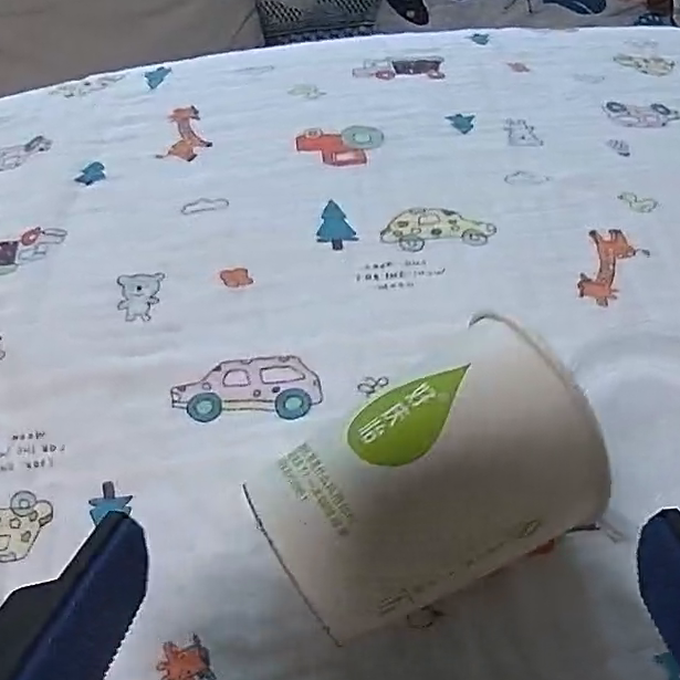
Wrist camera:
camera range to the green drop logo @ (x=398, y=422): 16.7 cm
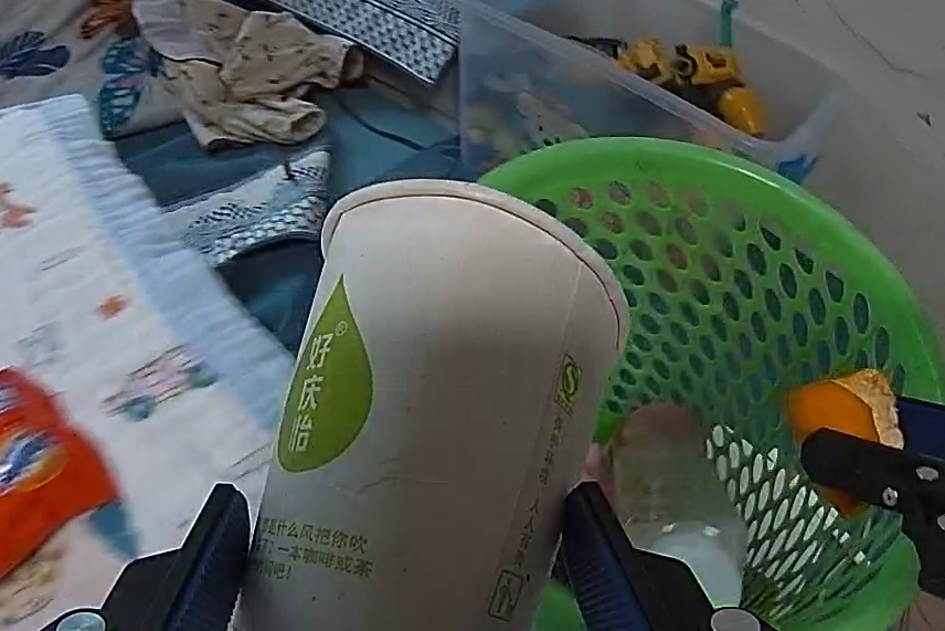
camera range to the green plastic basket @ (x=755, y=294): 36.2 cm
